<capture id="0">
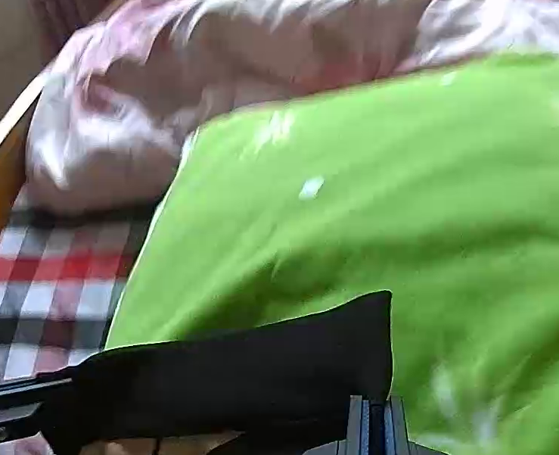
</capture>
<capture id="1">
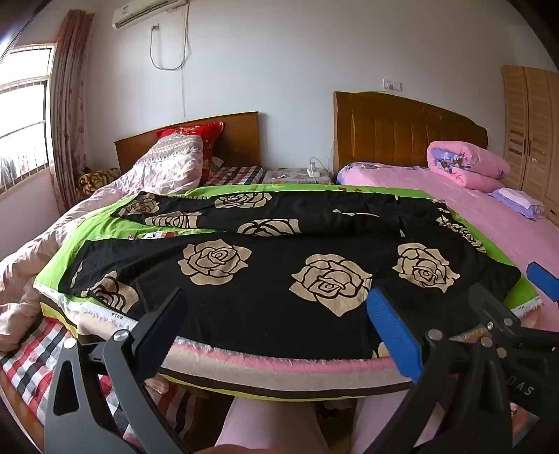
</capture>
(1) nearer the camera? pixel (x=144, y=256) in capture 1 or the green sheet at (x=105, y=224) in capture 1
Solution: pixel (x=144, y=256) in capture 1
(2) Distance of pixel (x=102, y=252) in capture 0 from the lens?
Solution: 51.3 centimeters
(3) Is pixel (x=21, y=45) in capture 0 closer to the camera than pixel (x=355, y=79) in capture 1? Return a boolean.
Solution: false
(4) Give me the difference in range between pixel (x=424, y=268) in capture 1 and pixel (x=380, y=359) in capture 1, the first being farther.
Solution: 10.0 centimeters
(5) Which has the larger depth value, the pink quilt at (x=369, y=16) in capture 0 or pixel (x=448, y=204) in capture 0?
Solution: the pink quilt at (x=369, y=16) in capture 0
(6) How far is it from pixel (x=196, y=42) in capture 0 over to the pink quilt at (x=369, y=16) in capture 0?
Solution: 20.5 centimeters
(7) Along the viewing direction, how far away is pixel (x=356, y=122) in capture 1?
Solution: 139.9 centimeters
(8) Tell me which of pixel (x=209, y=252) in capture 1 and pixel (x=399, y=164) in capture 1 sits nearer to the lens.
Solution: pixel (x=209, y=252) in capture 1
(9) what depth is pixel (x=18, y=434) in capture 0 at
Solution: 14.9 centimeters
